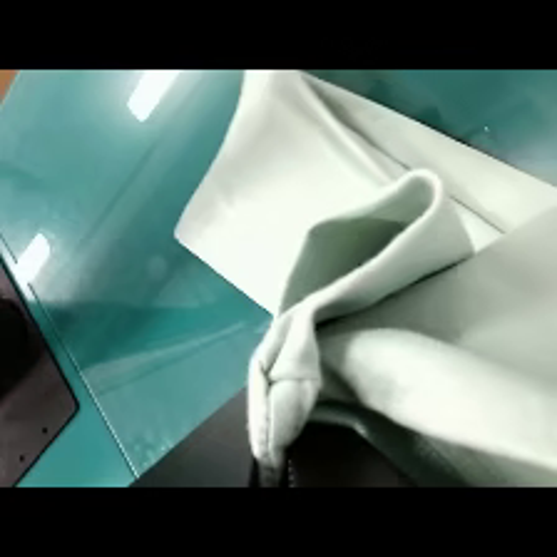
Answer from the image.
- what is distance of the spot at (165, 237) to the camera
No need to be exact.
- Somewhere near 57 cm.
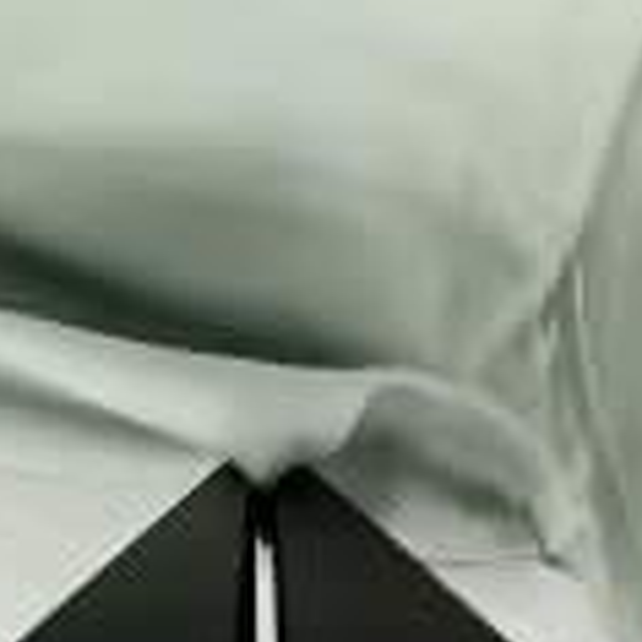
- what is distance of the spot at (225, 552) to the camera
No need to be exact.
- Somewhere near 13 cm.
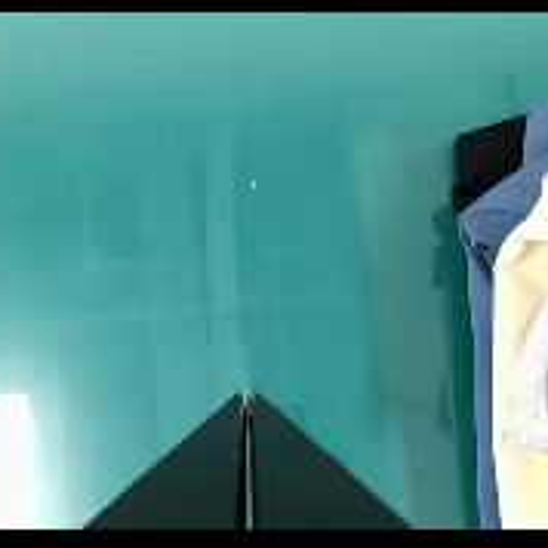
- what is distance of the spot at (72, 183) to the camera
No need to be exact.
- Somewhere near 51 cm.
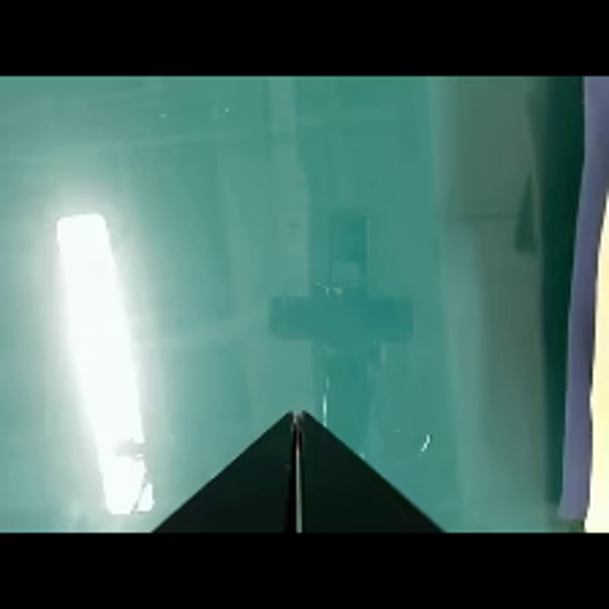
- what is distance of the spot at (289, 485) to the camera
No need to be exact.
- Somewhere near 13 cm.
